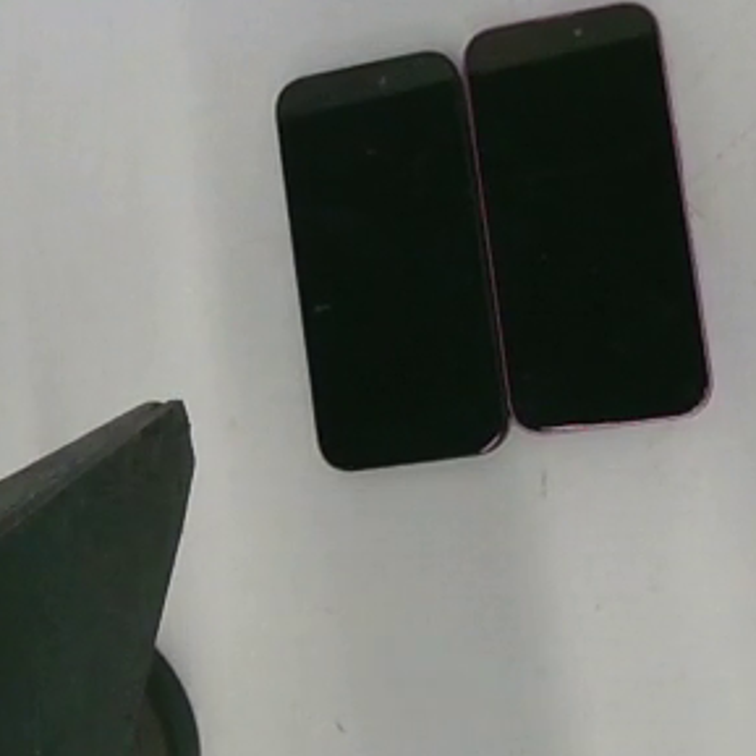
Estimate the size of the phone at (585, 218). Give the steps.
Actual span ≈ 14.4 cm
Endpoints: (556, 19), (615, 423)
Span in pixels = √((615 − 556)² + (423 − 19)²) = 408 px
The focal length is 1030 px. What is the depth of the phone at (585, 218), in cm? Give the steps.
Distance = focal length × actual span ÷ span in pixels = 1030 × 14.4 ÷ 408 = 36.4 cm
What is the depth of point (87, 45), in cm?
41.0
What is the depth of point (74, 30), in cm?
41.1
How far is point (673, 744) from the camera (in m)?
0.346
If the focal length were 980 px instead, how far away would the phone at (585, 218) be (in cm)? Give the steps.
Distance = focal length × actual span ÷ span in pixels = 980 × 14.4 ÷ 408 = 34.6 cm
